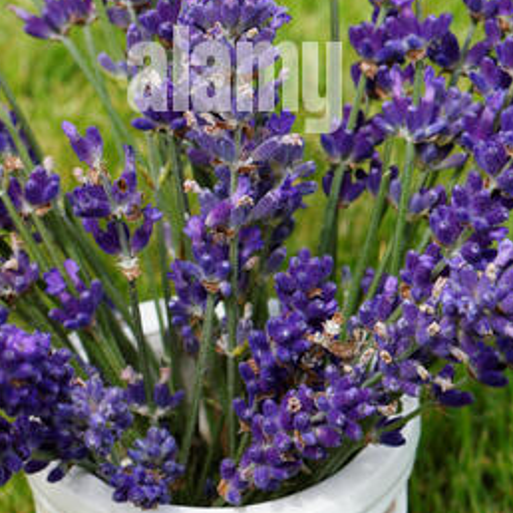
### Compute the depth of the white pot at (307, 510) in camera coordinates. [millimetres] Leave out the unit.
416

